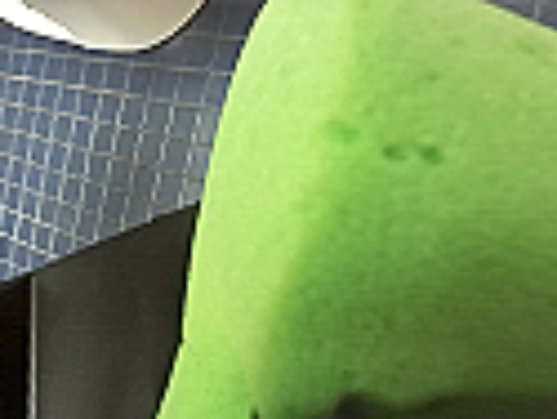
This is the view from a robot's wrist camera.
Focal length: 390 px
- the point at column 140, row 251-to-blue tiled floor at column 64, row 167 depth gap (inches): 15.0
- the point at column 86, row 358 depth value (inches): 13.2
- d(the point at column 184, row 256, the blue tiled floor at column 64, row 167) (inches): 20.7
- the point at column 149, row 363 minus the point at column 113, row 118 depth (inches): -12.6
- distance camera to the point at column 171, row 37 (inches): 23.0
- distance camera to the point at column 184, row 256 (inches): 10.4
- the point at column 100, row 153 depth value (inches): 25.0
